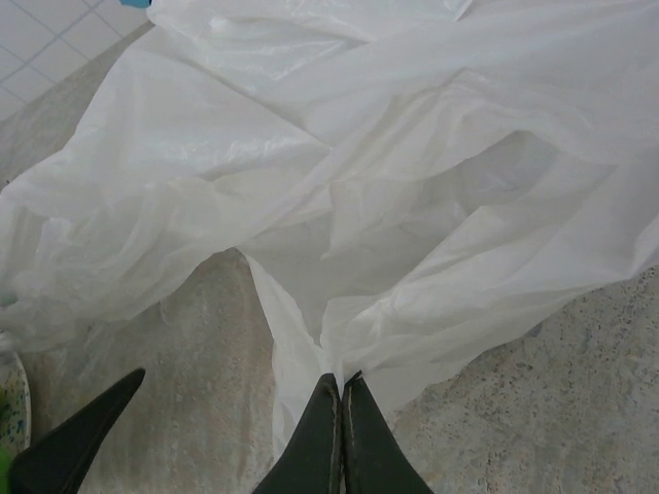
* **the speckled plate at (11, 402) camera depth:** 12.0 inches
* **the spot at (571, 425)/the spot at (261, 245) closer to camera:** the spot at (571, 425)
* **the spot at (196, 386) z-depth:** 9.1 inches
